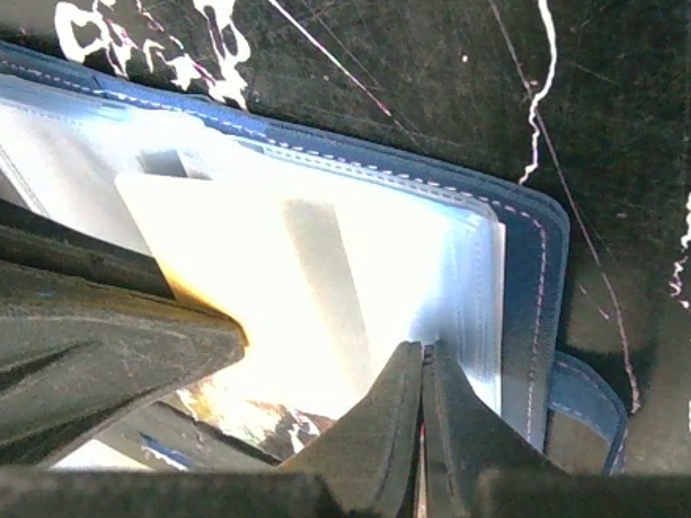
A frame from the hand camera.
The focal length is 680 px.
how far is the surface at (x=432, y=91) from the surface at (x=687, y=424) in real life About 3.3 in.
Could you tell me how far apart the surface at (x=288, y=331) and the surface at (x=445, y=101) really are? About 3.3 in.
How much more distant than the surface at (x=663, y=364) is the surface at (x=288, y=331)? About 2.0 in.
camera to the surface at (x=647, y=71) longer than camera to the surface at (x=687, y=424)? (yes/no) No.
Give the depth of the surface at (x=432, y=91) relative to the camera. About 4.1 in.
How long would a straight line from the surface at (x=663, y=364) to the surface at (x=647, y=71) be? About 2.4 in.
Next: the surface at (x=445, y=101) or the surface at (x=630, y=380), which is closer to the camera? The surface at (x=445, y=101).
